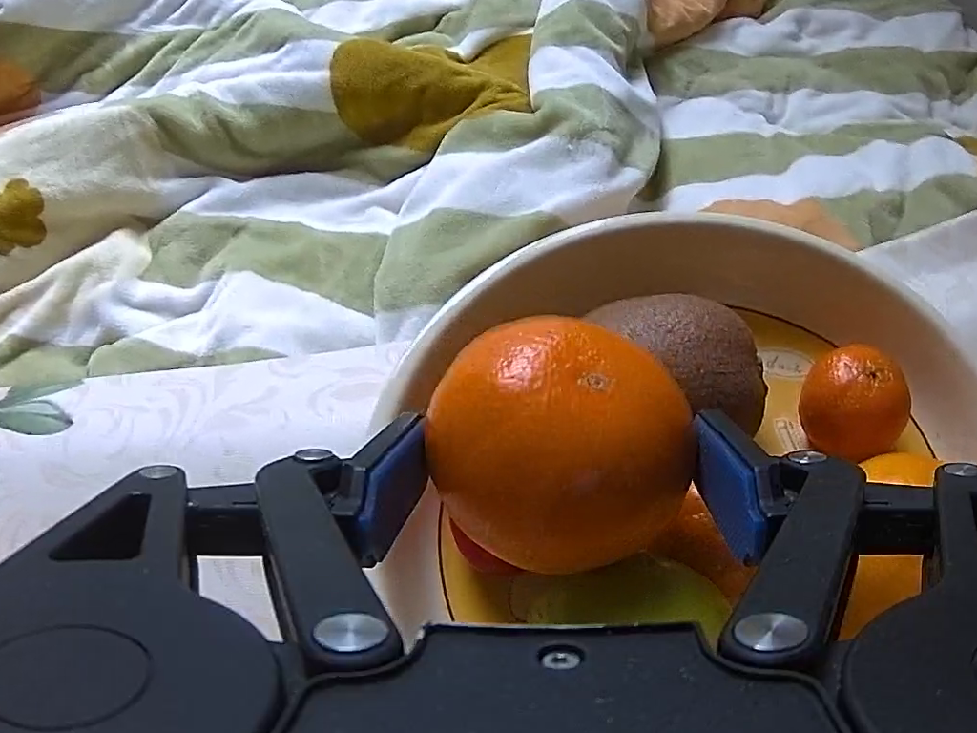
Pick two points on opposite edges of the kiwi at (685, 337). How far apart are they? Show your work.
Actual span ≈ 4.6 cm
Edges: (638, 296), (764, 405)
Span in pixels = √((764 − 638)² + (405 − 296)²) = 167 px
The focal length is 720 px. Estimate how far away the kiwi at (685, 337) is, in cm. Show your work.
Distance from the camera = focal length × actual span ÷ span in pixels = 720 × 4.6 ÷ 167 = 19.8 cm
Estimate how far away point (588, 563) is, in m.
0.129
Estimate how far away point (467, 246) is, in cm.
42.8
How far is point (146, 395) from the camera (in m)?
0.217
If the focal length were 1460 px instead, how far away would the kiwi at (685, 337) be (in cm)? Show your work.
Distance from the camera = focal length × actual span ÷ span in pixels = 1460 × 4.6 ÷ 167 = 40.2 cm
